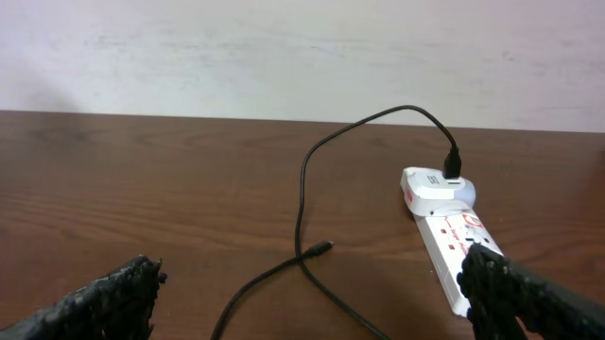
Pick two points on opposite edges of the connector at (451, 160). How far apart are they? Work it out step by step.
True size ≈ 3.4 cm
Edge pixels: (451, 147), (451, 178)
Apparent size = 178 − 147 = 31 px
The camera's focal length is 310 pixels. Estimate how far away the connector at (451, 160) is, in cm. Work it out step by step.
Depth = focal length × true size / apparent size = 310 × 3.4 / 31 = 34.0 cm
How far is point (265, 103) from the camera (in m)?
0.594
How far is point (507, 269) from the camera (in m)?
0.075
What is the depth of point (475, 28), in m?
0.508
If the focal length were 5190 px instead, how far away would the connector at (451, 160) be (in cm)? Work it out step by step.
Depth = focal length × true size / apparent size = 5190 × 3.4 / 31 = 569.2 cm
